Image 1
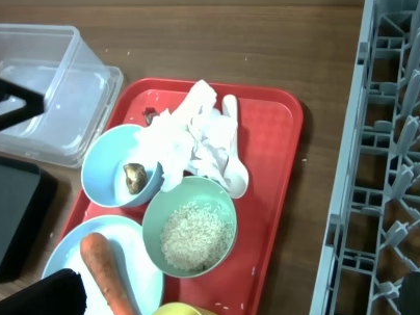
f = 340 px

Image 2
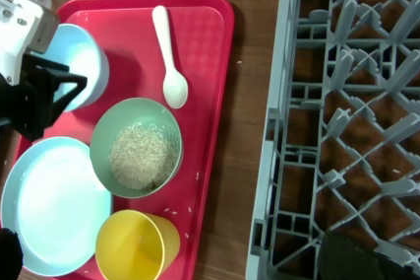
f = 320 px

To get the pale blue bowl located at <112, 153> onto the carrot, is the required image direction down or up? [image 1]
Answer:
down
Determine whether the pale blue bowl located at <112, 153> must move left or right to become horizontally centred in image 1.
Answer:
right
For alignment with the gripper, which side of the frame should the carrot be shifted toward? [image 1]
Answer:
right
